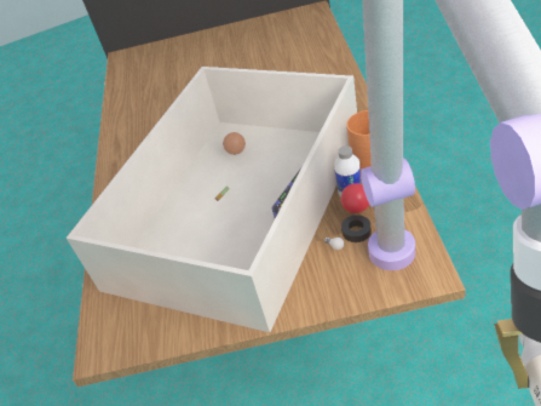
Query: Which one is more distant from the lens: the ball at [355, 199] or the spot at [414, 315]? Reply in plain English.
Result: That would be the spot at [414, 315].
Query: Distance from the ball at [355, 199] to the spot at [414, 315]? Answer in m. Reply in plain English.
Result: The distance is about 0.98 m.
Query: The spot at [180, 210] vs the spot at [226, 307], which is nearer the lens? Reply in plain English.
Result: Going with the spot at [226, 307].
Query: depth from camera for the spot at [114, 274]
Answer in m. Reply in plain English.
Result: Maybe 1.20 m.
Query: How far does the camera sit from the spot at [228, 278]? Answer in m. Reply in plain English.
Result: Its depth is about 1.05 m.
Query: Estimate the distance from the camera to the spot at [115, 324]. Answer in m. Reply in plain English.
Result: Roughly 1.22 m from the viewpoint.
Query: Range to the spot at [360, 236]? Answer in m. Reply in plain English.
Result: 1.24 m from the camera.
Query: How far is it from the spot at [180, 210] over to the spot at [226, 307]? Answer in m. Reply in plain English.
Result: I get 0.37 m.
